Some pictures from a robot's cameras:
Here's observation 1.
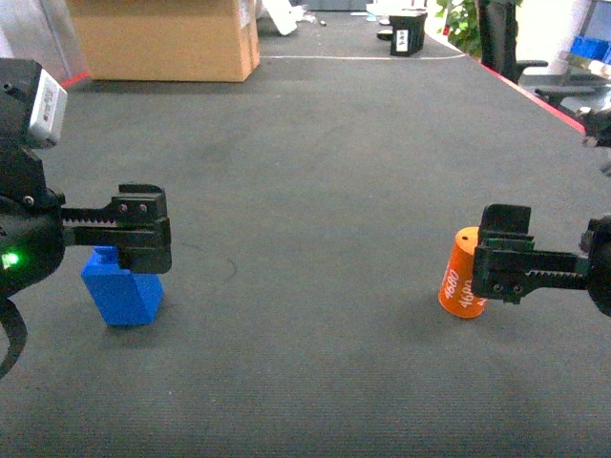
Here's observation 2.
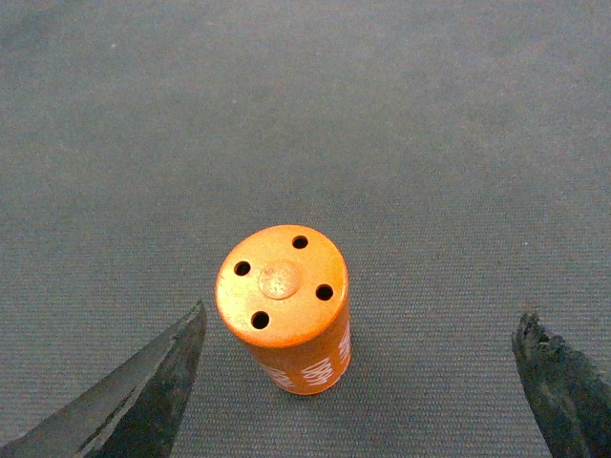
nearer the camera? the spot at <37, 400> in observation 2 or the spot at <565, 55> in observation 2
The closer one is the spot at <37, 400> in observation 2.
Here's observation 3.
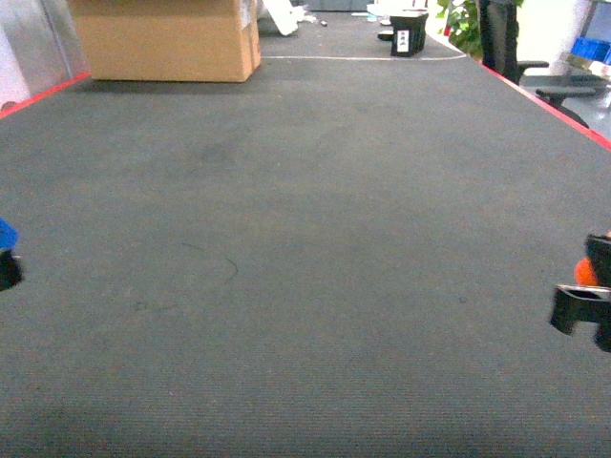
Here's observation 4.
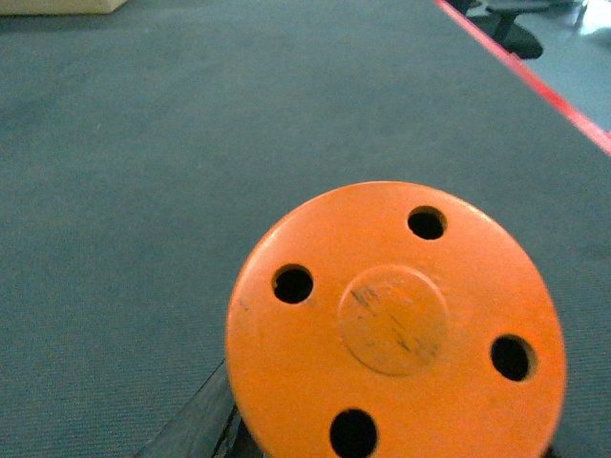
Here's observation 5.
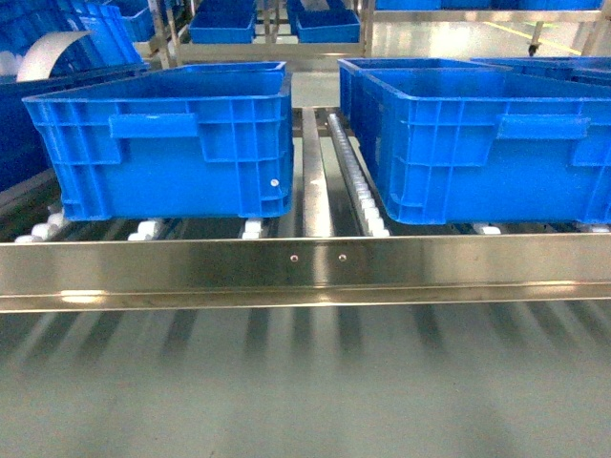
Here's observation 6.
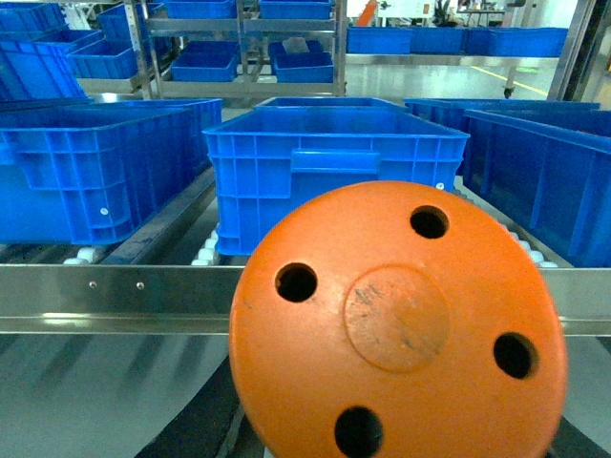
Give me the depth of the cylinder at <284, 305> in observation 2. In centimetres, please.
Roughly 12.3 centimeters.
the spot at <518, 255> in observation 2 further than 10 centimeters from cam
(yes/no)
yes
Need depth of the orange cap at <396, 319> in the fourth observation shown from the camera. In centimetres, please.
I'd say 7.0 centimeters.
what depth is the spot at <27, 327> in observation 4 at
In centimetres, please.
The depth is 28.0 centimeters.
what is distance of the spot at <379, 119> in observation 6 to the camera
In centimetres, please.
It's 83.9 centimeters away.
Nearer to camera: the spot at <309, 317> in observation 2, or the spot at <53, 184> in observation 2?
The spot at <309, 317> in observation 2, I think.
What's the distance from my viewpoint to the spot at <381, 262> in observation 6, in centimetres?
Looks like 7.8 centimeters.
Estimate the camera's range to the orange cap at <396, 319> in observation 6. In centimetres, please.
About 7.3 centimeters.
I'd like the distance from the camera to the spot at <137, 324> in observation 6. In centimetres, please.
Roughly 49.1 centimeters.
